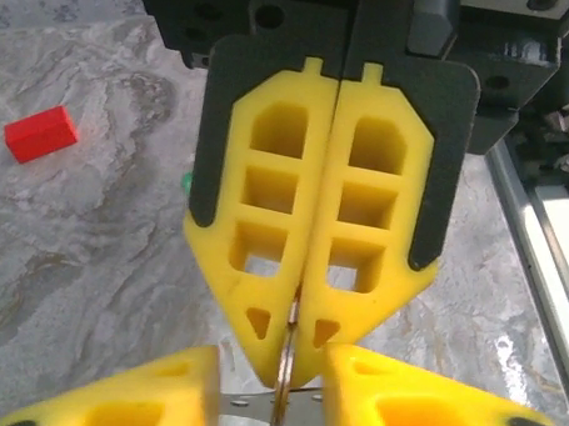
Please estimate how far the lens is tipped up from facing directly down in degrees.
approximately 40 degrees
